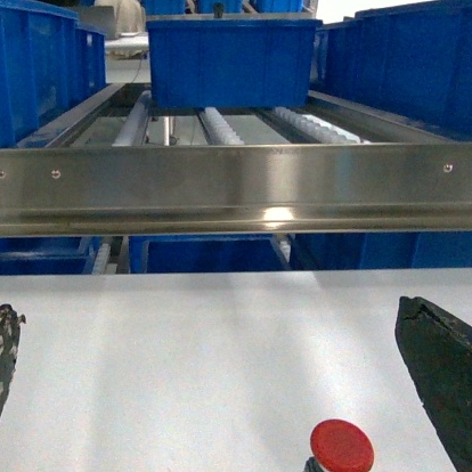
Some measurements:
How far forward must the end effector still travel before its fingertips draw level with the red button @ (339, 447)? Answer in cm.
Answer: 9.0 centimetres.
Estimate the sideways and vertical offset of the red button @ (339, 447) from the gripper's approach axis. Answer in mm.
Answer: Right by 96 millimetres; down by 193 millimetres.
